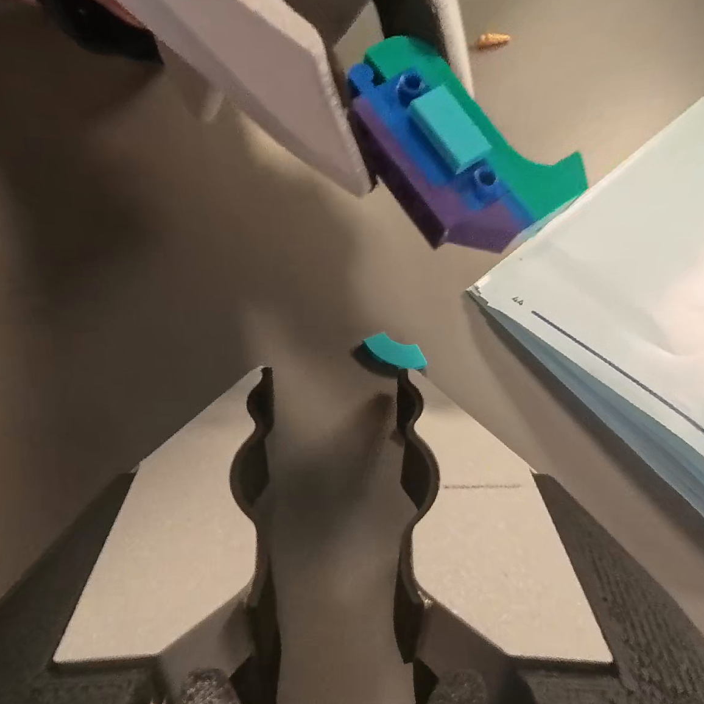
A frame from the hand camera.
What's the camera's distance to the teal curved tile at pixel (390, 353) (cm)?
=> 16.1 cm
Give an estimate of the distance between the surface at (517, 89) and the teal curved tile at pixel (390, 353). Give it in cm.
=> 13.5 cm
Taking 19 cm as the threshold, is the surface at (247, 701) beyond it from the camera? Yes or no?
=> No
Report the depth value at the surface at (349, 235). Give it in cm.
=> 18.2 cm
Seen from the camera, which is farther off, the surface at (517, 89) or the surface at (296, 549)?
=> The surface at (517, 89)
